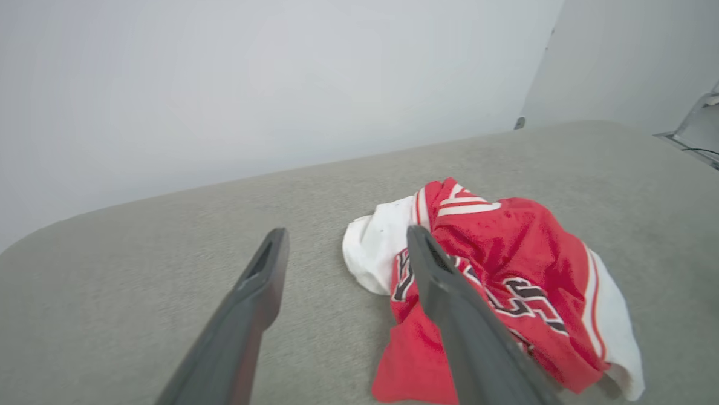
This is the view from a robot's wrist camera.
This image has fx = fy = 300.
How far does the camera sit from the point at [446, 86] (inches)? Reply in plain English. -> Looks like 24.4 inches.
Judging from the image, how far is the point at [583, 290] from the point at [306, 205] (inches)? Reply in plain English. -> Just about 11.2 inches.
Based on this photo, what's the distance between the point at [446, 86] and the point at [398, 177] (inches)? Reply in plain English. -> It comes to 12.4 inches.
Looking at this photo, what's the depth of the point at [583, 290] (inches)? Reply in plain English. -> It's about 9.3 inches away.
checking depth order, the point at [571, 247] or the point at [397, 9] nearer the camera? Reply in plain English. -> Pretty sure it's the point at [571, 247].
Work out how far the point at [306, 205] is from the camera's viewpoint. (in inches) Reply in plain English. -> It's 14.6 inches away.
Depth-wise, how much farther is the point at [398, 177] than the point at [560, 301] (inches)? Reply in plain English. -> By about 7.4 inches.
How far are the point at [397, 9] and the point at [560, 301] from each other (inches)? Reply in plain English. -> My estimate is 19.1 inches.
